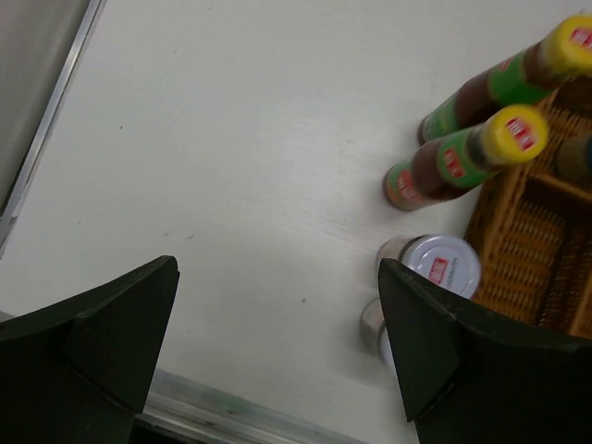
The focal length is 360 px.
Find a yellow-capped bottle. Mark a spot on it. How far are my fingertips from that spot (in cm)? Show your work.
Where the fingertips would meet: pixel (275, 266), depth ≈ 14.9 cm
Yellow-capped bottle: pixel (450, 164), depth ≈ 24.8 cm
Forward = object depth - fingertip depth = 24.8 - 14.9 = 9.9 cm
Right of the fingertips ≈ 11.7 cm
Down from the fingertips ≈ -5.9 cm
Distance = sqrt(forward^2 + right^2 + down^2) = sqrt(9.9^2 + 11.7^2 + (-5.9)^2) = 16.4 cm
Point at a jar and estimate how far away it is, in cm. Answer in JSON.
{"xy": [442, 258], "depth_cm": 29.0}
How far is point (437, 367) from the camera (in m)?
0.089
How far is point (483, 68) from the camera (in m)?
0.398
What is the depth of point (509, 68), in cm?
24.8
